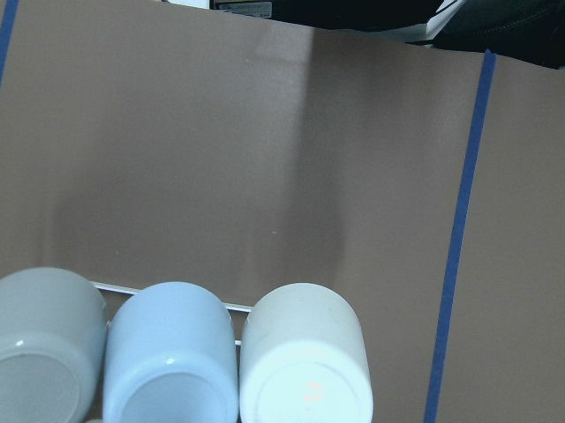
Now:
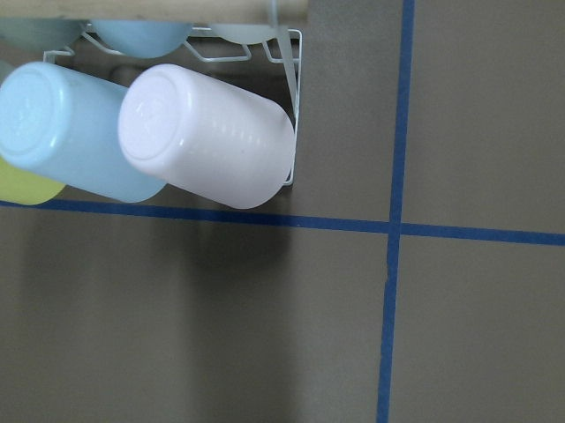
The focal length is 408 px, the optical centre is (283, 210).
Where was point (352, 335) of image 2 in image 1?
out of view
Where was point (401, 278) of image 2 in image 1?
out of view
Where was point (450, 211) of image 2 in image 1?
out of view
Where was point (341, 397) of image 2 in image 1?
out of view
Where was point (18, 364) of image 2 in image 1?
out of view
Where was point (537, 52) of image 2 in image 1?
out of view
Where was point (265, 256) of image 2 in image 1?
out of view
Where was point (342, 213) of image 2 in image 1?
out of view
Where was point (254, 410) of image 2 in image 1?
out of view
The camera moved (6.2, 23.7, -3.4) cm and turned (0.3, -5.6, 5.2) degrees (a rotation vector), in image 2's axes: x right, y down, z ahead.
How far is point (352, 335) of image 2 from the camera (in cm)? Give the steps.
In image 1: out of view, so can't triangulate
Depth by eye ≈ 34.6 cm
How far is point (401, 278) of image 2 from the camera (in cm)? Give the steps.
In image 1: out of view, so can't triangulate
Depth by eye ≈ 34.6 cm
